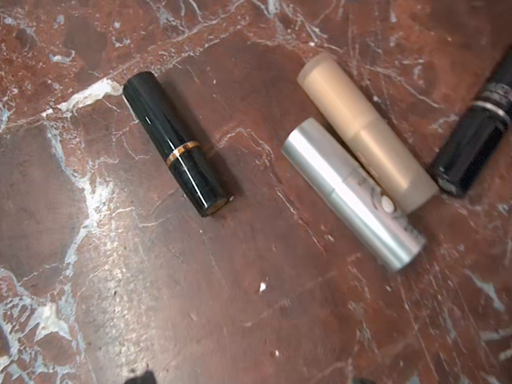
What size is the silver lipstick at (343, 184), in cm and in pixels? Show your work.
Physical size ≈ 7.6 cm
Edges: (294, 129), (411, 260)
Size in the image = √((411 - 294)² + (260 - 129)²) = 176 px
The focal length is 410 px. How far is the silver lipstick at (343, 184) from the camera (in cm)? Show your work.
Distance from the camera = focal length × physical size / size in the image = 410 × 7.6 / 176 = 17.7 cm
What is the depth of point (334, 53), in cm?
22.3
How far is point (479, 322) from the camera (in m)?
0.185
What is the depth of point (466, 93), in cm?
20.8
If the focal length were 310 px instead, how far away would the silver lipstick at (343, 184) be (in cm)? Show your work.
Distance from the camera = focal length × physical size / size in the image = 310 × 7.6 / 176 = 13.4 cm
